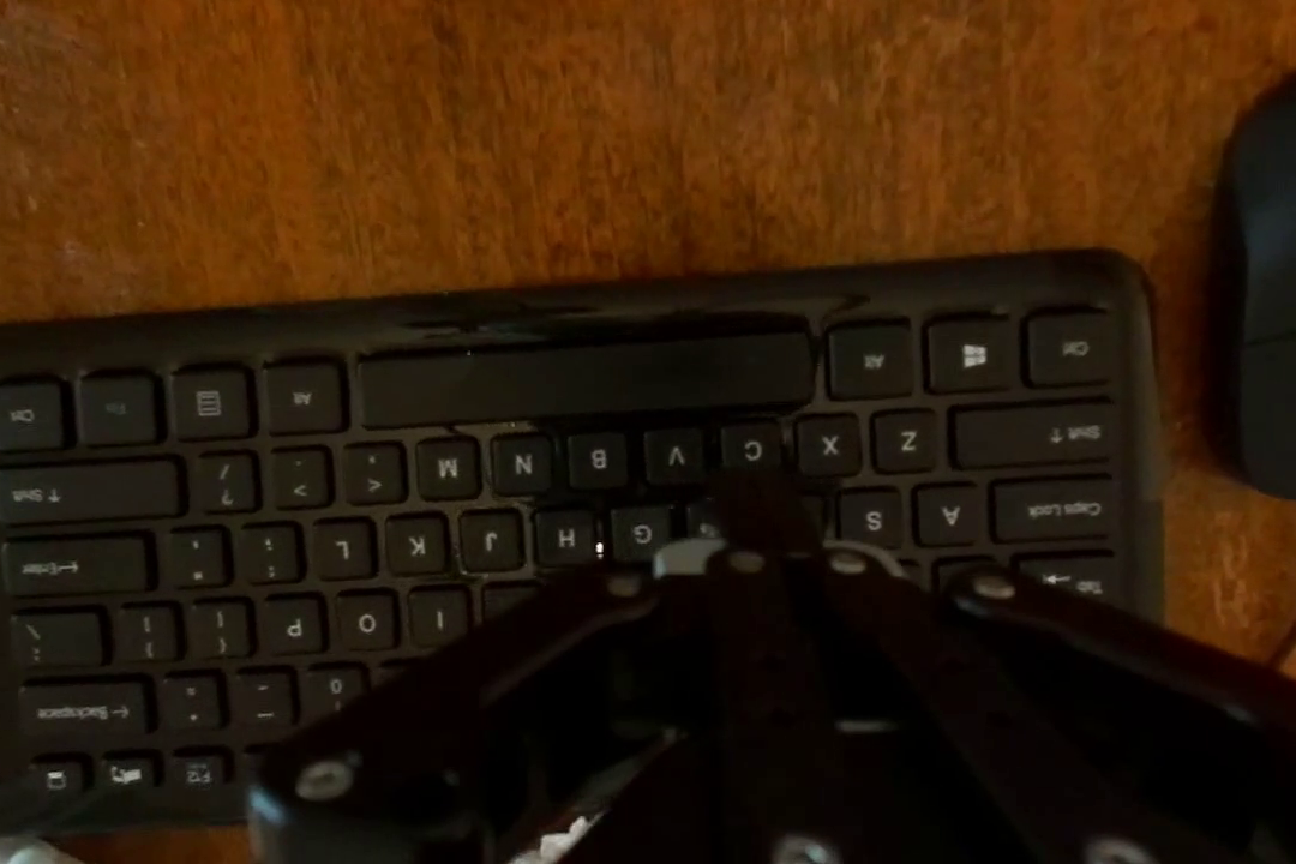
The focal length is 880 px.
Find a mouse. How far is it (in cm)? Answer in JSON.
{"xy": [1295, 288], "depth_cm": 20.2}
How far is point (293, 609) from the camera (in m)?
0.224
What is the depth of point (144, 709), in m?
0.227
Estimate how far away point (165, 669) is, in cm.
23.0
